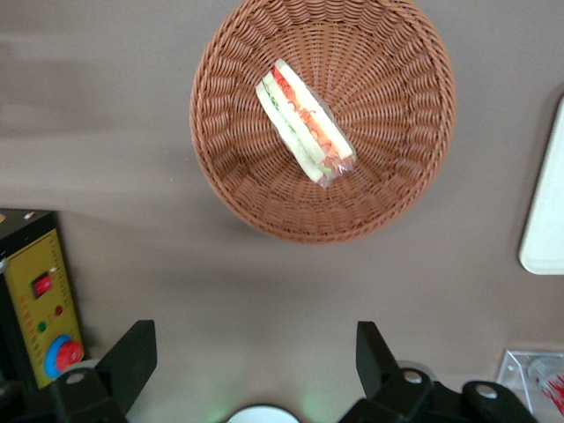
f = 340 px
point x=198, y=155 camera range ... 15.7 inches
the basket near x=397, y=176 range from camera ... 16.8 inches
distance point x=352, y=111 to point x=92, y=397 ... 15.3 inches
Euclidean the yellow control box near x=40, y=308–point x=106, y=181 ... 7.5 inches
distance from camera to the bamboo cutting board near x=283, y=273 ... bamboo cutting board not found
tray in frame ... yes
